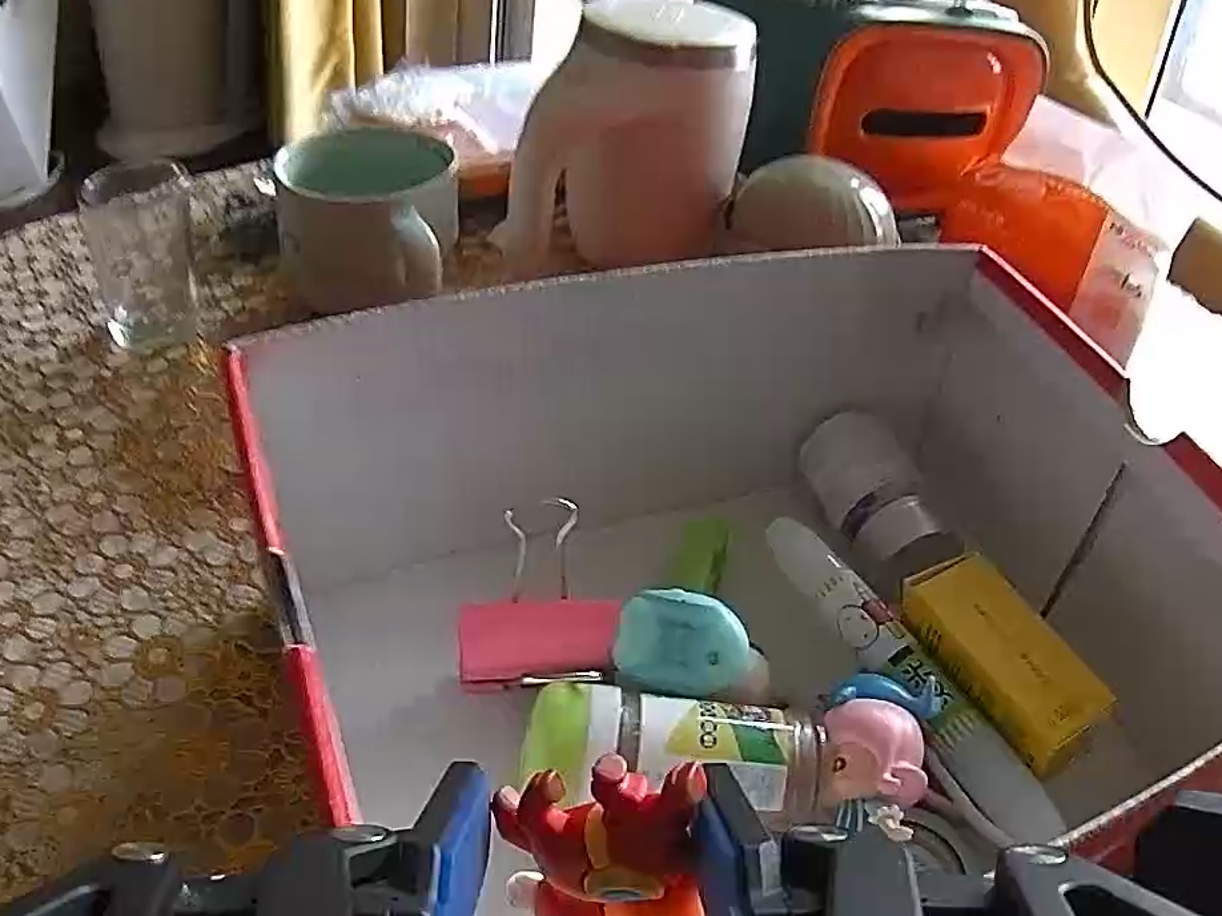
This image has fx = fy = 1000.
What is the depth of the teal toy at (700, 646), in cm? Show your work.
True size ≈ 4.2 cm
Edges: (615, 634), (760, 655)
Size in pixels = √((760 − 615)² + (655 − 634)²) = 147 px
Depth = focal length × true size / size in pixels = 1000 × 4.2 / 147 = 28.6 cm
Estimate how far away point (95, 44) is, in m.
1.550
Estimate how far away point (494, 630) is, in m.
0.299
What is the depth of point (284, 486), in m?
0.302
